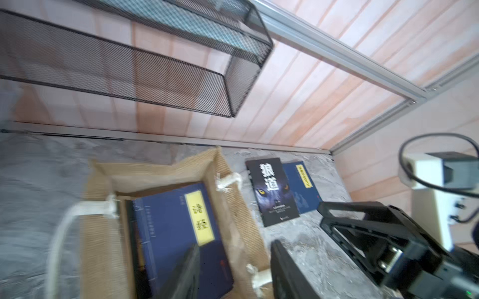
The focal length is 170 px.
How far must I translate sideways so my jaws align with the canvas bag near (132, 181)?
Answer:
Left: 15.5 centimeters.
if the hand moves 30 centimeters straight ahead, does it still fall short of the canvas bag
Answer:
No.
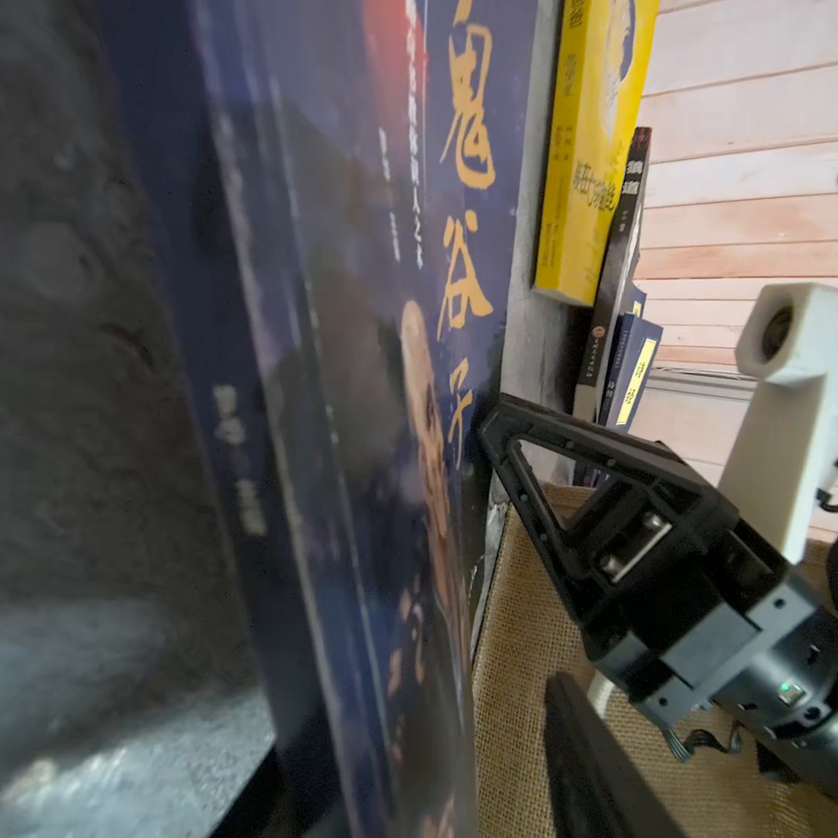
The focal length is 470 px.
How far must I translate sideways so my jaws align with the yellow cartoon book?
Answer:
Right: 8.3 centimeters.
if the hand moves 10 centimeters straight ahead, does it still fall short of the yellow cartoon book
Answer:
Yes.
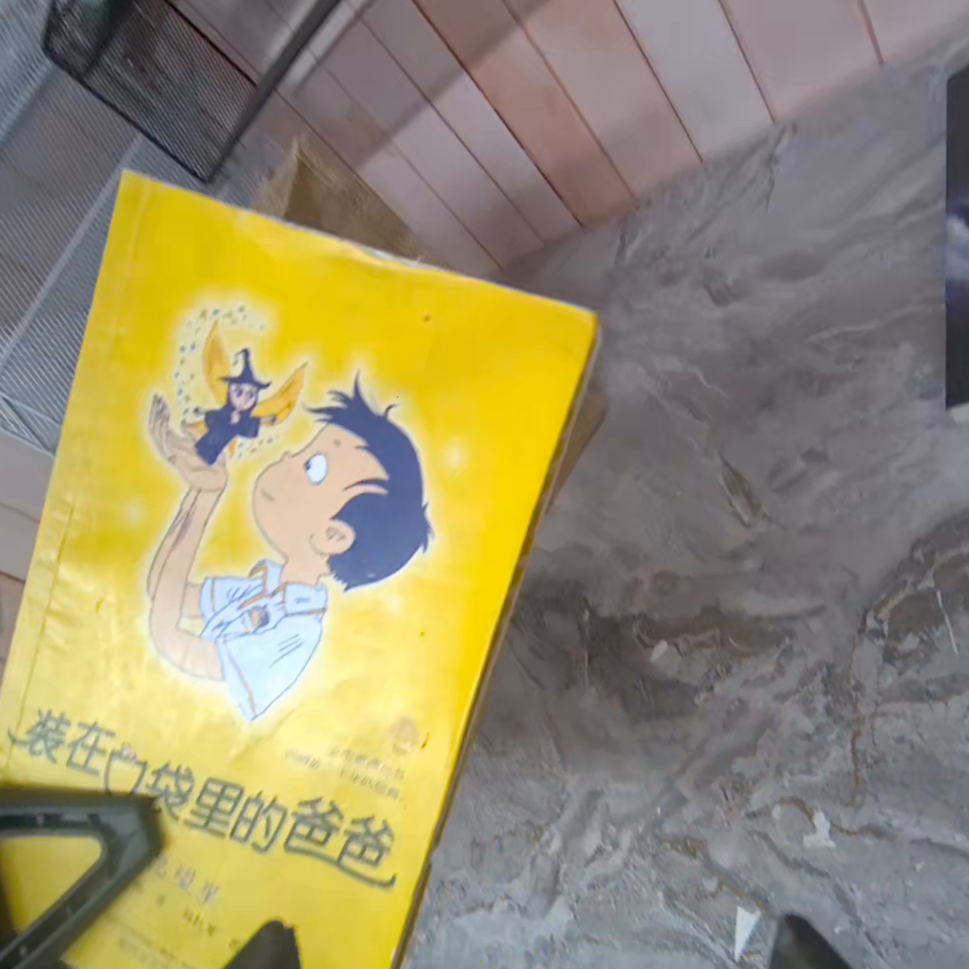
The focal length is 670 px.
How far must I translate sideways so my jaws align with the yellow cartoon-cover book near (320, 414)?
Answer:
Left: 5.9 centimeters.
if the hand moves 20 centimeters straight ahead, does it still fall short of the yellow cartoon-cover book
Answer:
No.
